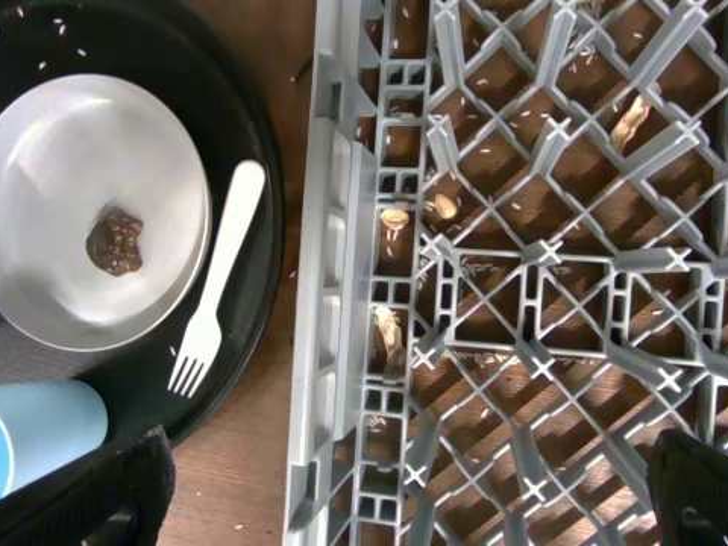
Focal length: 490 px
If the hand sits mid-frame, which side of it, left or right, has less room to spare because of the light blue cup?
left
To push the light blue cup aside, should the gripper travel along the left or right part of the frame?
left
